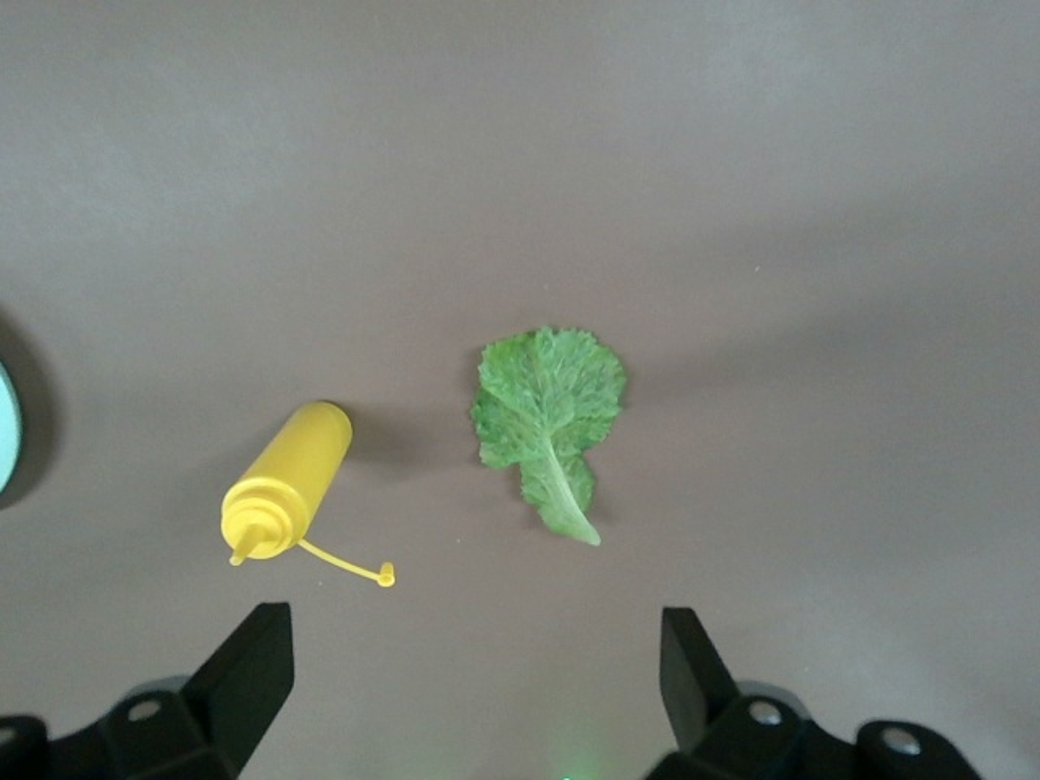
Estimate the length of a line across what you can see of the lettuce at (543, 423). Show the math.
Actual span ~ 13.7 cm
Endpoints: (531, 503), (559, 330)
Span in pixels = sqrt((559 - 531)**2 + (503 - 330)**2) = 175 px
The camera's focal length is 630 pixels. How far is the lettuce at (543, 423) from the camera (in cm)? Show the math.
Distance = focal length * actual span / span in pixels = 630 * 13.7 / 175 = 49.3 cm
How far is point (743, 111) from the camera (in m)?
0.426
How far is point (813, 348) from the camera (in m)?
0.485
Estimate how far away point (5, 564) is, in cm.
49.7
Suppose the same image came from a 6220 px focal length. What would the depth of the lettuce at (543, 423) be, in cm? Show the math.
Distance = focal length * actual span / span in pixels = 6220 * 13.7 / 175 = 486.9 cm
